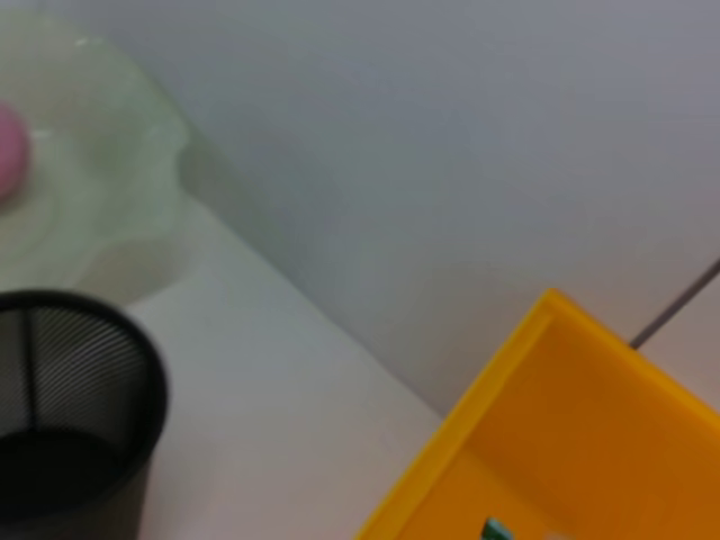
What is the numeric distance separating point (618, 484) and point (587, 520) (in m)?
0.03

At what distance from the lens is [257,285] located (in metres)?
0.40

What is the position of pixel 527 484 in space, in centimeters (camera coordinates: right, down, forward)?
(8.3, 11.1, 35.7)

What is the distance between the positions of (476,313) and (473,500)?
99 mm

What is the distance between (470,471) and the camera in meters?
0.36

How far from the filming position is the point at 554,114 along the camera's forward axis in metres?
0.27

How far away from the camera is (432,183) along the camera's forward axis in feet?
1.03

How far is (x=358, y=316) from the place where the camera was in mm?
387

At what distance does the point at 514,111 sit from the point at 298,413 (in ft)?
0.61

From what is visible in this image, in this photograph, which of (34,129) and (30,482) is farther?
(34,129)

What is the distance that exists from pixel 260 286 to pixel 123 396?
0.457 feet

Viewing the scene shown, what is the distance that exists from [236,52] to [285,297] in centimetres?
13.9

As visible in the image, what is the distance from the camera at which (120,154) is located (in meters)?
0.40

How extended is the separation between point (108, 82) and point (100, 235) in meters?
0.10

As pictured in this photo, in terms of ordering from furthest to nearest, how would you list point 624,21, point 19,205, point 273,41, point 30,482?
point 19,205 > point 273,41 > point 30,482 > point 624,21

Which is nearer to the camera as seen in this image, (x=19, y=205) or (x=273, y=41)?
(x=273, y=41)

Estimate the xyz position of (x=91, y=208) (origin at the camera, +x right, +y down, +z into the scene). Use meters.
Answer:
(-0.157, -0.036, 0.391)

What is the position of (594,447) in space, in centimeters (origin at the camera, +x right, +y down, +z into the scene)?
(10.6, 8.2, 32.0)

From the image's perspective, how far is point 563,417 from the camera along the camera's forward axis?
0.32m

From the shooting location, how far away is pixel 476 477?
36.3 cm

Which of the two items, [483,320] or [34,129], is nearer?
[483,320]

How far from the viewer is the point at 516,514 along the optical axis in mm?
357

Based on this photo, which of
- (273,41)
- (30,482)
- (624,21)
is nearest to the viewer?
(624,21)
